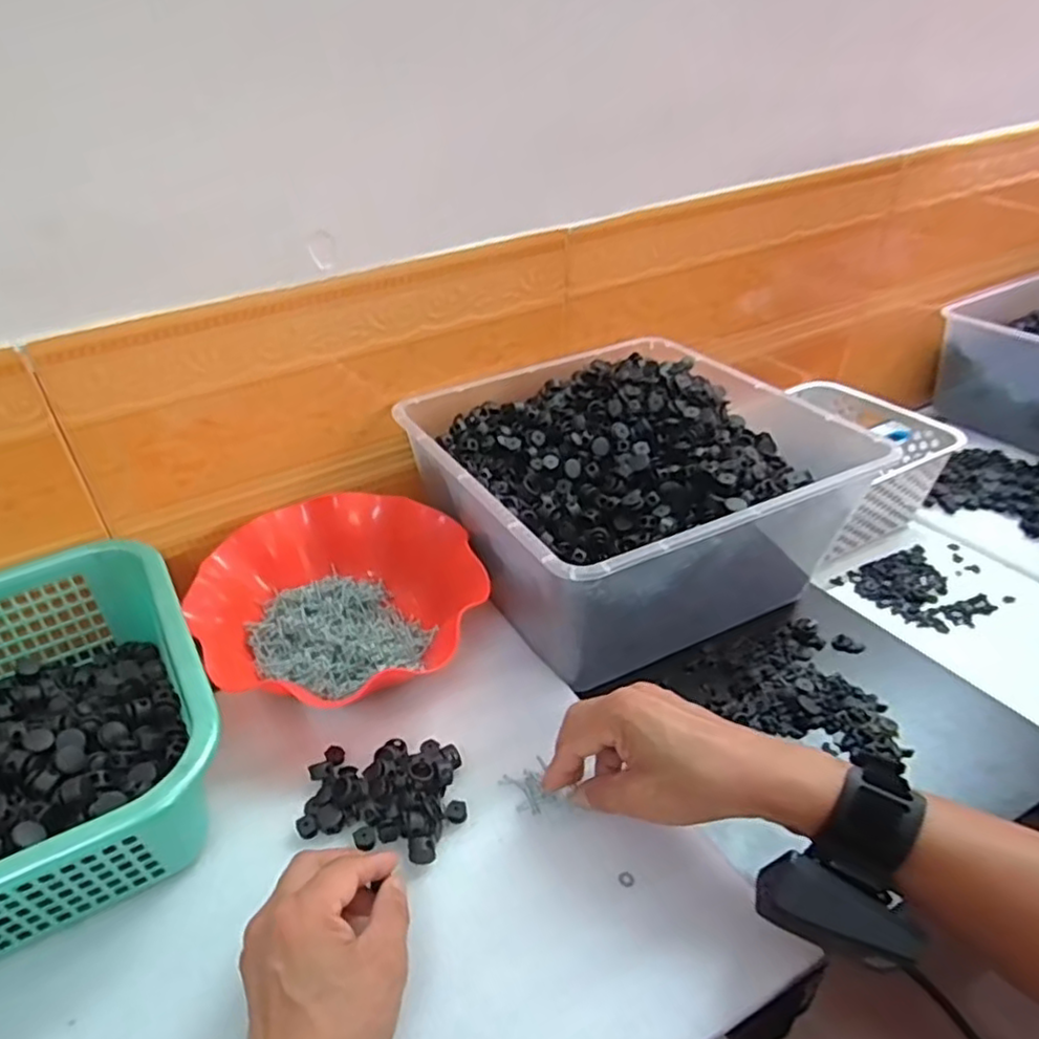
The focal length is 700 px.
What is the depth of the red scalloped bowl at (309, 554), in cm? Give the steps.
Edge pixels: (184, 598), (488, 598)
True size ≈ 25.0 cm
Size in the image = 488 - 184 = 304 px
Depth = focal length · true size / size in the image = 700 · 25.0 / 304 = 57.6 cm
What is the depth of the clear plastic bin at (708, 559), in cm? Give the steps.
Edge pixels: (502, 614), (889, 443)
True size ≈ 37.1 cm
Size in the image = √((889 - 502)² + (614 - 443)²) = 423 px
Depth = focal length · true size / size in the image = 700 · 37.1 / 423 = 61.4 cm
